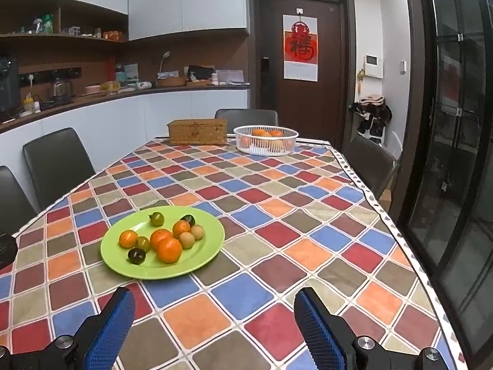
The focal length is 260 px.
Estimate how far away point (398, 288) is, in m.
0.326
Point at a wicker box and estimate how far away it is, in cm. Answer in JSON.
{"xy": [184, 131], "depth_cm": 105.4}
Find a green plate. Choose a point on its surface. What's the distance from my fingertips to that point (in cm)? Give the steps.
Where the fingertips would meet: at (217, 290), depth ~ 12.9 cm
Green plate: at (205, 249), depth ~ 41.5 cm
Forward = object depth - fingertip depth = 41.5 - 12.9 = 28.6 cm
Right of the fingertips ~ -1.7 cm
Down from the fingertips ~ 1.2 cm
Straight-line distance = sqrt(forward**2 + right**2 + down**2) = sqrt(28.6**2 + (-1.7)**2 + 1.2**2) = 28.7 cm
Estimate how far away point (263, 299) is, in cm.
33.6
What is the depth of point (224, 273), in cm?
38.6
